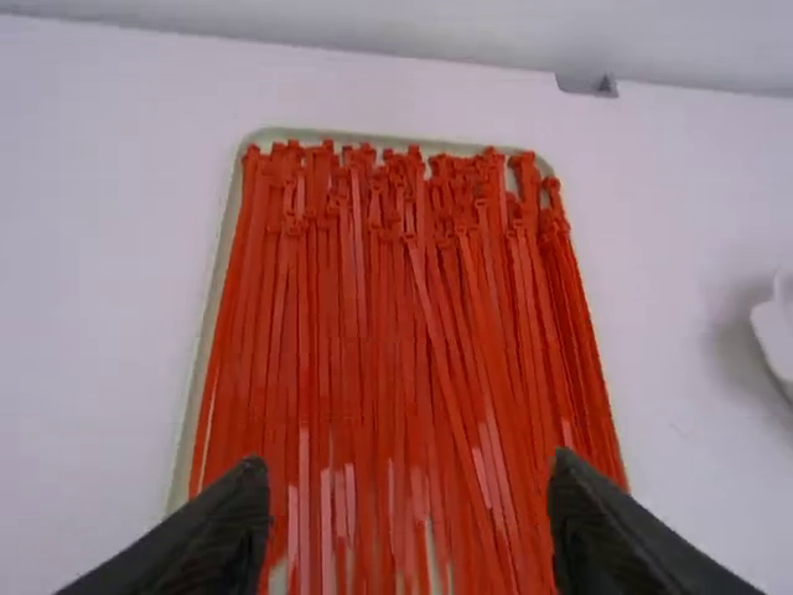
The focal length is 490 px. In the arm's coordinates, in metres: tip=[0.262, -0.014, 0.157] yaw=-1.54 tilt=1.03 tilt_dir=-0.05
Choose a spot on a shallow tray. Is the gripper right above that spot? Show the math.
Shallow tray: at (229, 211)
Where the gripper would land: (365, 559)
Error right in the image: about -0.106 m
Error up in the image: about 0.220 m
Image right, in the arm's axes = (cos(yaw), sin(yaw)) = (cos(-1.54), sin(-1.54)) = (0.031, -1.000)
Image up, in the arm's axes = (-sin(yaw), cos(yaw)) = (1.000, 0.031)
Move = error right * image right + error up * image up = -0.106 * (0.031, -1.000) + 0.220 * (1.000, 0.031) = (0.217, 0.113) m
Target = tip + move = (0.262, -0.014) + (0.217, 0.113) = (0.479, 0.099) m
Distance to move = sqrt(0.217^2 + 0.113^2) = 0.245 m
Lined up (within 0.02 m)? 0.245 >= 0.02, so no
